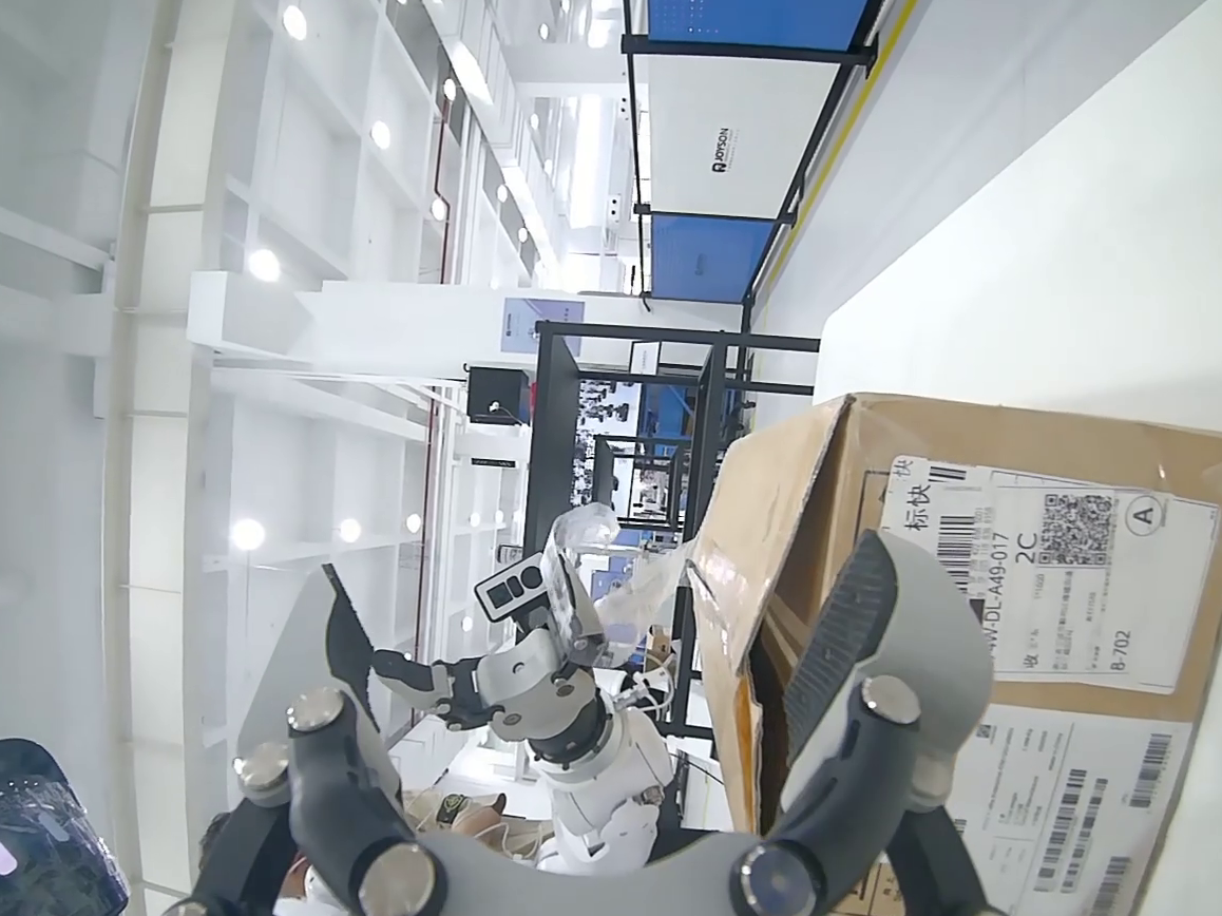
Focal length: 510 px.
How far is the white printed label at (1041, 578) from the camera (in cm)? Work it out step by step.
Actual span ≈ 7.9 cm
Endpoints: (1026, 681), (1056, 480)
Span in pixels = √((1056 - 1026)² + (681 - 480)²) = 203 px
Distance from the camera = focal length × actual span / span in pixels = 510 × 7.9 / 203 = 19.8 cm
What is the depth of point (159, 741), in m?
3.106
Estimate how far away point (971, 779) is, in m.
0.197
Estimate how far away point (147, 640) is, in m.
3.154
